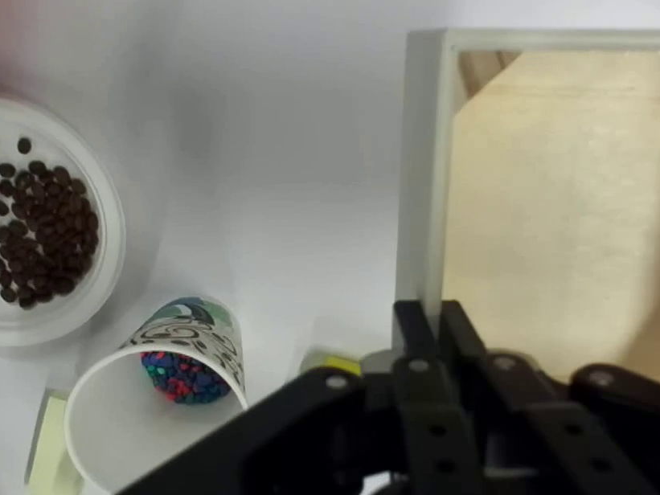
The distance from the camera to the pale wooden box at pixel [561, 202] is 22 cm.
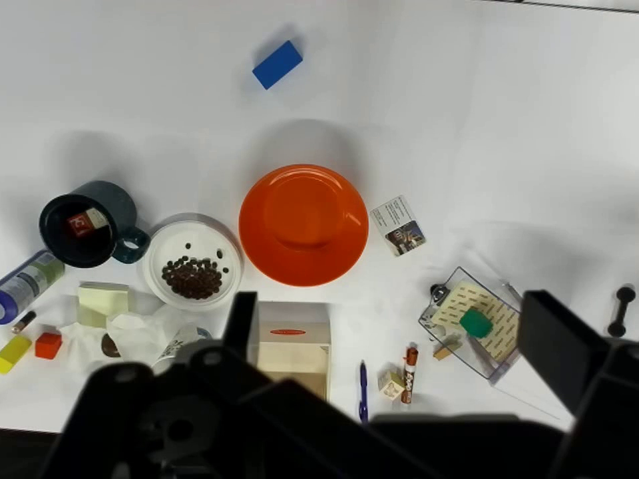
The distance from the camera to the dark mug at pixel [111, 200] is 64 cm.
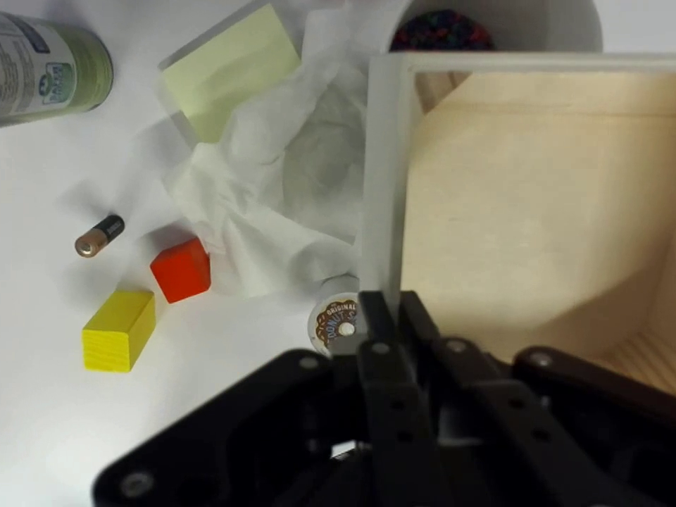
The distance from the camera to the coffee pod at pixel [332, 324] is 32 cm.
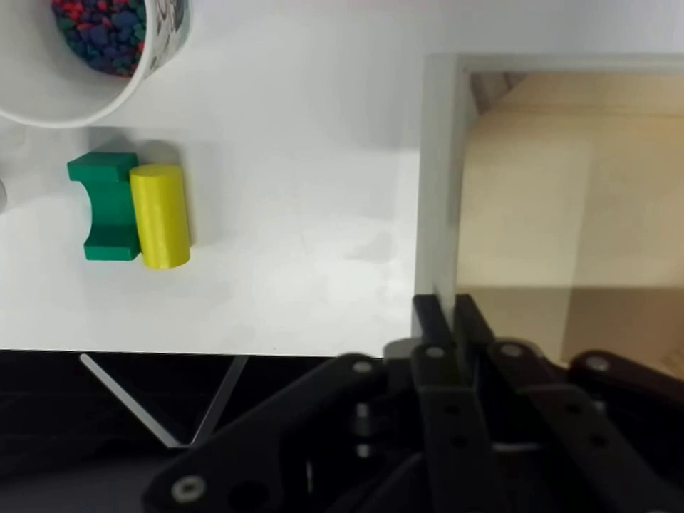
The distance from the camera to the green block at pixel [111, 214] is 33 cm.
